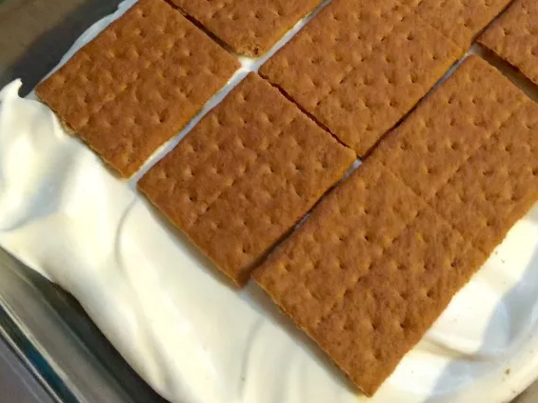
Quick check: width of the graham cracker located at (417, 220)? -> about 5.4 centimeters
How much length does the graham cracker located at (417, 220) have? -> about 11.2 centimeters
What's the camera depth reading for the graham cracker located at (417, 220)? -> about 43.1 centimeters
